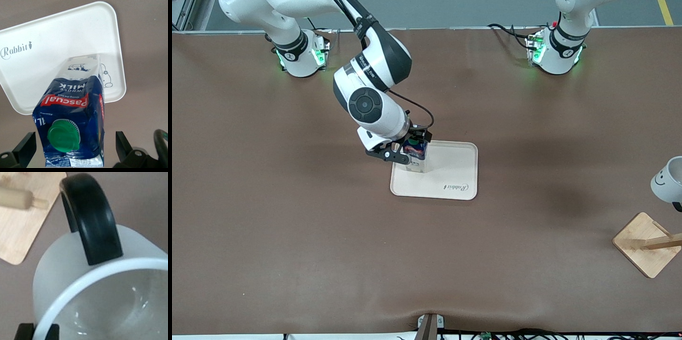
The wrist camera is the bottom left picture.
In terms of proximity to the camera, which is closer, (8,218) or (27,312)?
(8,218)

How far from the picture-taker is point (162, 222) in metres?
0.495

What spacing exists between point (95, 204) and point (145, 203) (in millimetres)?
366

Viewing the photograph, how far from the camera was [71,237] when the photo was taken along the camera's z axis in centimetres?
19.8

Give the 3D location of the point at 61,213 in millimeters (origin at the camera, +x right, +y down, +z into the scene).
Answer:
(-35, -65, 486)

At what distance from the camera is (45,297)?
155mm

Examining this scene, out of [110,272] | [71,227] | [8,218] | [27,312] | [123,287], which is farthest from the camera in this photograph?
[27,312]

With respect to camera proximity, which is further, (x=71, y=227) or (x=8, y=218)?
(x=8, y=218)

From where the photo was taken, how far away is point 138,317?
0.232 m

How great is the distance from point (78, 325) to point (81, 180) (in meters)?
0.122

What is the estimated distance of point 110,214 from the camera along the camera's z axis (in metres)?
0.140

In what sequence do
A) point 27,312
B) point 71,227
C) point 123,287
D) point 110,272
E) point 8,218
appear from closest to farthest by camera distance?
1. point 110,272
2. point 71,227
3. point 123,287
4. point 8,218
5. point 27,312

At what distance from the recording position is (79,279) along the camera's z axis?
0.137 metres

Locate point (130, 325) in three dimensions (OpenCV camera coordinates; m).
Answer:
(0.032, 0.048, 0.233)

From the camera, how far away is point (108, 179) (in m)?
0.481

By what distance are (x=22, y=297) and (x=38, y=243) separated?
0.088 meters

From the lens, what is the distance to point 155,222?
495 mm

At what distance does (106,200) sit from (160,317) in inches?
4.29

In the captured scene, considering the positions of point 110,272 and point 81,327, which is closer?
point 110,272

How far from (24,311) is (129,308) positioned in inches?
11.91

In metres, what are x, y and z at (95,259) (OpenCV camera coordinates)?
(0.005, 0.001, 0.141)

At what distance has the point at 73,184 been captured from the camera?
14.5 cm
